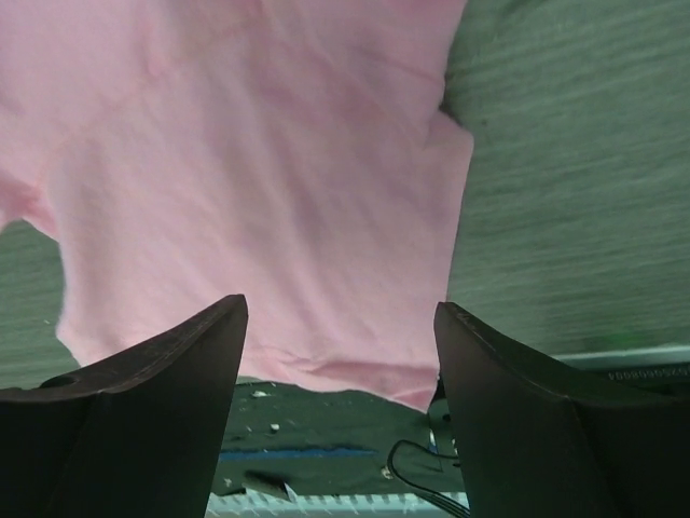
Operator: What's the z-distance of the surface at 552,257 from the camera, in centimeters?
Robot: about 16.5cm
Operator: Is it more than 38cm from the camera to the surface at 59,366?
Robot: no
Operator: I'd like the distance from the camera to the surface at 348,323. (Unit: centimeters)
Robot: about 19.6cm
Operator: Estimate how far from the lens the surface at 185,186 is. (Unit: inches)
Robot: about 6.7in
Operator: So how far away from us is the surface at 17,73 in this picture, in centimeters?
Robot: about 15.4cm
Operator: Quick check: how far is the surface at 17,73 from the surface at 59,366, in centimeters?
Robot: about 16.9cm
